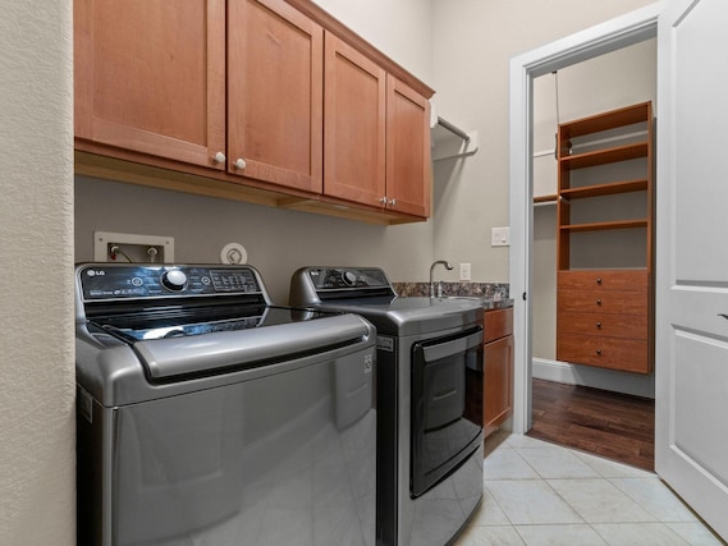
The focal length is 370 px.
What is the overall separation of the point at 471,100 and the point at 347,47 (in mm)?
1324

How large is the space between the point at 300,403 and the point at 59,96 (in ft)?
2.24

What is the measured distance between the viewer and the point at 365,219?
2178 millimetres

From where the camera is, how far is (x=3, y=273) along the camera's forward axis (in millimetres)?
465

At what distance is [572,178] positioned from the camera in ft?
11.1

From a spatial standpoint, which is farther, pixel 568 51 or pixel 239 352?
pixel 568 51

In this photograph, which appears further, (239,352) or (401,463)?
(401,463)

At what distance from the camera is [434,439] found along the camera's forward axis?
4.22ft

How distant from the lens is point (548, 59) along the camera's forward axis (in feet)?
7.47

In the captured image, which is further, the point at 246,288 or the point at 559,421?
the point at 559,421

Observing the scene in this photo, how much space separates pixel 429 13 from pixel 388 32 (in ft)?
2.10

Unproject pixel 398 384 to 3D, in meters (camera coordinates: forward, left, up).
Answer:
(1.16, -0.11, -0.35)

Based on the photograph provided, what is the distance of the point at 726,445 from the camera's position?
1.43 m

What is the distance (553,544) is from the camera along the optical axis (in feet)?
4.60

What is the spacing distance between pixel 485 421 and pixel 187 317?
5.37 ft

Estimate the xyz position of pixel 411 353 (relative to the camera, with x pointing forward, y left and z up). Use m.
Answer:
(1.19, -0.15, -0.26)

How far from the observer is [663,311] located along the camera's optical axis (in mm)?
1798

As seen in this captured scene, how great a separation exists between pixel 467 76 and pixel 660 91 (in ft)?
3.96

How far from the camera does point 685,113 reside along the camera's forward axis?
1670 millimetres

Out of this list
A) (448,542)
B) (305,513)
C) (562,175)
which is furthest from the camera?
(562,175)

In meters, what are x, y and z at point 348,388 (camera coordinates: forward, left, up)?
(0.95, 0.04, -0.30)

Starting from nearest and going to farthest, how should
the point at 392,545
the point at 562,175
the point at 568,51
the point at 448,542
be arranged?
the point at 392,545
the point at 448,542
the point at 568,51
the point at 562,175

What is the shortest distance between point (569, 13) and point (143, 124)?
253 centimetres
